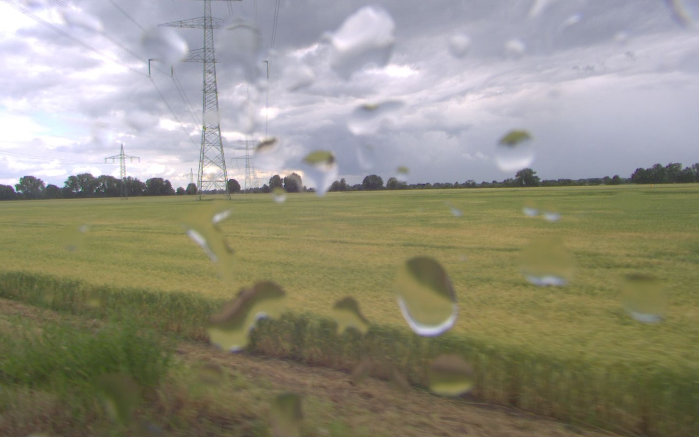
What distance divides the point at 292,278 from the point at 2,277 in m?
7.67

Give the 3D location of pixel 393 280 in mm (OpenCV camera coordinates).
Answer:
(1020, 1405, 11056)

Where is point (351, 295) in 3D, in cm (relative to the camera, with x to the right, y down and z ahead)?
(3, 149, 939)

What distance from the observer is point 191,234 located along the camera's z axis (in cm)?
2562

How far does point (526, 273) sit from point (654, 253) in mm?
7169

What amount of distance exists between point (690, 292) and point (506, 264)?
4.63 m

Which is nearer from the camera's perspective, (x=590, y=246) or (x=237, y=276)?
(x=237, y=276)

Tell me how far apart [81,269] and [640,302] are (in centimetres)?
1345

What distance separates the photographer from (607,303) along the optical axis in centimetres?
880

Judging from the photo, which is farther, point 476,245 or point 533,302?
point 476,245

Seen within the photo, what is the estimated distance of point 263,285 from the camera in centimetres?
1053

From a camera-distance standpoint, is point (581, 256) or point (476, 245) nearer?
point (581, 256)

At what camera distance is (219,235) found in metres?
24.6

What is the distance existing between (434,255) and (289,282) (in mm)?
6819

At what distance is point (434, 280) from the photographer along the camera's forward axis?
1110 centimetres

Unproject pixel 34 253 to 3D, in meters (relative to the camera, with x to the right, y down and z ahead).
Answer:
(-11.62, 1.25, 16.65)

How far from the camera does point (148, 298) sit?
28.9 feet

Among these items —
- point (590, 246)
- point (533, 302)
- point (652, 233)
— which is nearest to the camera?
point (533, 302)

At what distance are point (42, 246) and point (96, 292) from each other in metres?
12.0

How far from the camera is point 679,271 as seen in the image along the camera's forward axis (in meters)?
12.9

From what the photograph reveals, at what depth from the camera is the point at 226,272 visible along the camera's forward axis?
12532 millimetres

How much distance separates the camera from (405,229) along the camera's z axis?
27.8 meters

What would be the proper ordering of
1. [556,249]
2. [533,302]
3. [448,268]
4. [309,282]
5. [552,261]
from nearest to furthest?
[533,302] → [309,282] → [448,268] → [552,261] → [556,249]
